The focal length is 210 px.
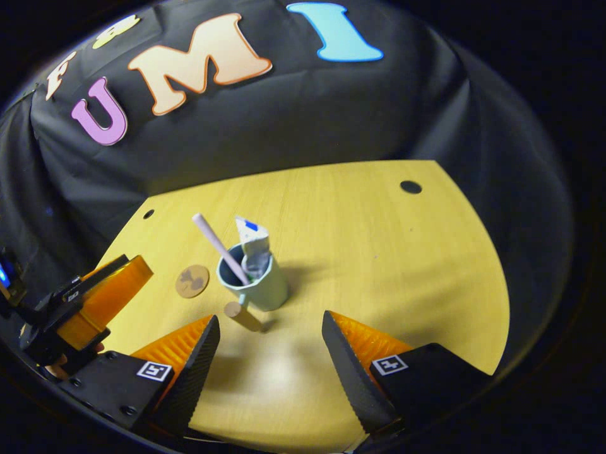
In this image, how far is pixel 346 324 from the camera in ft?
0.40

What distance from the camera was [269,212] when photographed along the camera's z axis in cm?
47.9

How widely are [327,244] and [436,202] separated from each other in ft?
0.96

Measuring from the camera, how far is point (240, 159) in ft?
1.85

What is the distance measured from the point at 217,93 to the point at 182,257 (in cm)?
49.4

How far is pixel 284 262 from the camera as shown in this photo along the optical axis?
1.188 feet

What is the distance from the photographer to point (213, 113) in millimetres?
433

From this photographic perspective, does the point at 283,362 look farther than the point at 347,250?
No

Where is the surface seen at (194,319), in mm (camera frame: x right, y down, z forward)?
(-187, 189, 288)

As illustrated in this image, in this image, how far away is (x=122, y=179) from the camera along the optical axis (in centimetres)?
48.4

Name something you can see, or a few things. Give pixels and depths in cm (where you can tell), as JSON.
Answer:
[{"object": "round brown coaster", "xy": [192, 282], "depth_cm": 34.9}, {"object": "desktop", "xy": [382, 252], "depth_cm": 34.0}, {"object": "short wooden handle", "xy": [241, 316], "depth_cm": 20.3}, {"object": "cup", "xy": [256, 284], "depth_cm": 22.7}, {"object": "toothpaste", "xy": [253, 243], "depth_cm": 22.5}, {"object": "toothbrush", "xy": [218, 245]}]

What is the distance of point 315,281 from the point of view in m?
0.32

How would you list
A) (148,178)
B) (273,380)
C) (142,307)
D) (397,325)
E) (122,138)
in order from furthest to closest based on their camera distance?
(148,178)
(122,138)
(142,307)
(397,325)
(273,380)

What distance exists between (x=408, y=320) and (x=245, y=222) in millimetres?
276

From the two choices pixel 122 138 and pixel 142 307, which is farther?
pixel 122 138

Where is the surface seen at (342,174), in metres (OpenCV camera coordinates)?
(0.116, -0.167, 0.555)

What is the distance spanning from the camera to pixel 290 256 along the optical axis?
0.37 meters

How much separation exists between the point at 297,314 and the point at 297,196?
33.1 cm
